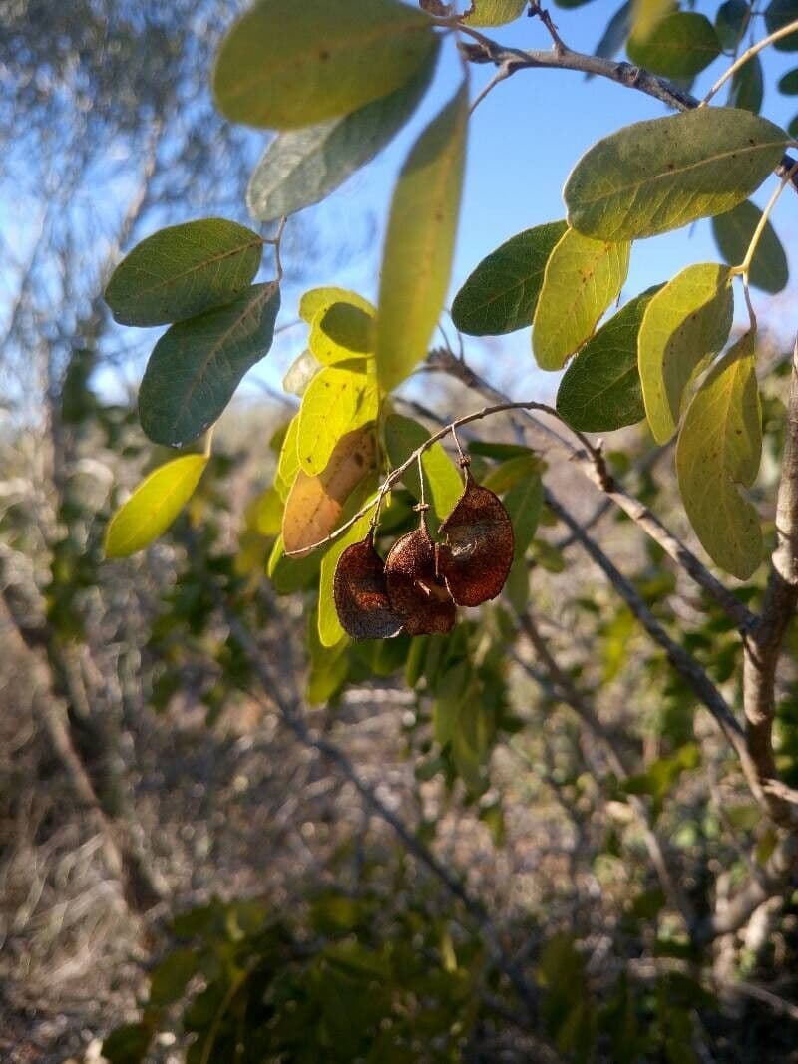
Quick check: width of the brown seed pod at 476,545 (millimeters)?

About 16 mm

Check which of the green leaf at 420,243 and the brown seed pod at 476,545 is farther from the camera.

The brown seed pod

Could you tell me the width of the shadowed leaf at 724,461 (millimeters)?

About 18 mm

